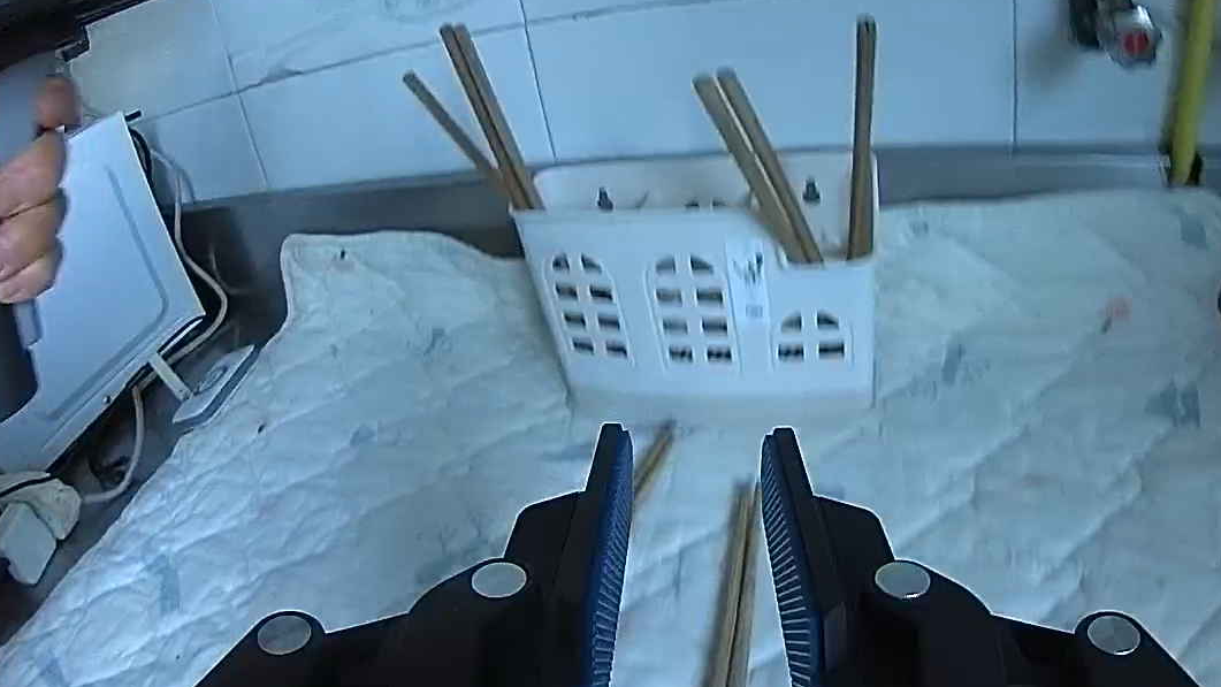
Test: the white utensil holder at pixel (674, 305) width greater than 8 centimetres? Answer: yes
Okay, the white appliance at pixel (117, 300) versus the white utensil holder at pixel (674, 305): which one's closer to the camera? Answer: the white utensil holder
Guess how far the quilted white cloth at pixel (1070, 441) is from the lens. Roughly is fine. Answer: 35 centimetres
